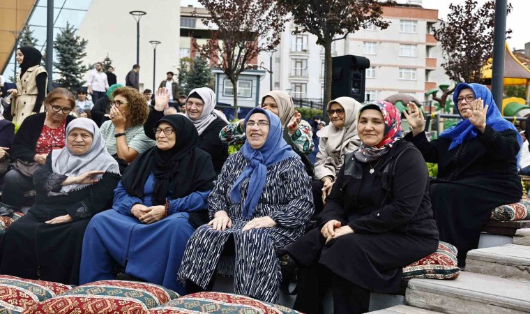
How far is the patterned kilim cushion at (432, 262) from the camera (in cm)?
432.8
